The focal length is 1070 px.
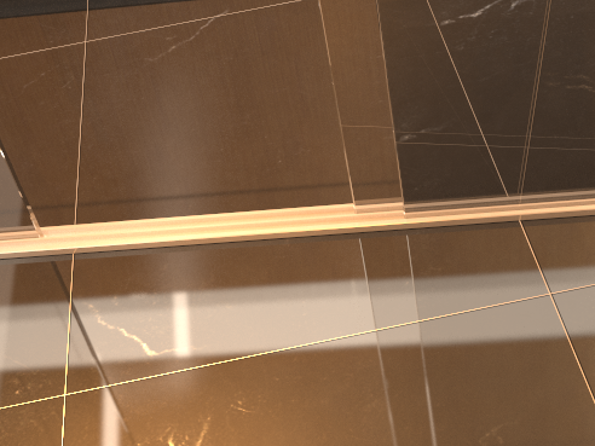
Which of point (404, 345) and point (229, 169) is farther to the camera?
point (229, 169)

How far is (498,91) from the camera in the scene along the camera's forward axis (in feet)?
6.96

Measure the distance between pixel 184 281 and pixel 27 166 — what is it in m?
0.66

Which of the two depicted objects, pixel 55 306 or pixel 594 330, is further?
pixel 55 306

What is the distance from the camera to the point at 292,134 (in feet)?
8.84

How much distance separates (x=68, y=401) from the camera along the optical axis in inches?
85.6

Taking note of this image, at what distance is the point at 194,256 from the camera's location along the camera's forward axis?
7.96 ft

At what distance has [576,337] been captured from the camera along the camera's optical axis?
2.07 meters

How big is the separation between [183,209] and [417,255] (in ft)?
1.94

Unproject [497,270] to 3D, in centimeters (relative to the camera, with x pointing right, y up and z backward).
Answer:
(42, -10, -224)

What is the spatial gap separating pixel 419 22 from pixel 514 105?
279mm

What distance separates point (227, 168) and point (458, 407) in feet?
3.04

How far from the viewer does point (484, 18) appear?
2.01 m

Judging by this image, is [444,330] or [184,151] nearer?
[444,330]

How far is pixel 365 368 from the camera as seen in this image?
2.11 metres

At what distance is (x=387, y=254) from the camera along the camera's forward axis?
7.64 ft

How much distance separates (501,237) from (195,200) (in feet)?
2.42

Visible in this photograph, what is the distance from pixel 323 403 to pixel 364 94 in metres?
0.63

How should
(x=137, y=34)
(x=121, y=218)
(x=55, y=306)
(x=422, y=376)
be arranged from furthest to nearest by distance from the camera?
(x=137, y=34), (x=121, y=218), (x=55, y=306), (x=422, y=376)

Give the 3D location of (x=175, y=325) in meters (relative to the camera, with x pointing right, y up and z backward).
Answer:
(-0.25, -0.22, -2.28)

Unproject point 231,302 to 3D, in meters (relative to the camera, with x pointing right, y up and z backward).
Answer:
(-0.14, -0.17, -2.30)

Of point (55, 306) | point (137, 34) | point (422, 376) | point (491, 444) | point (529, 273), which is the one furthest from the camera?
point (137, 34)

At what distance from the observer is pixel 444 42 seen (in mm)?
2053
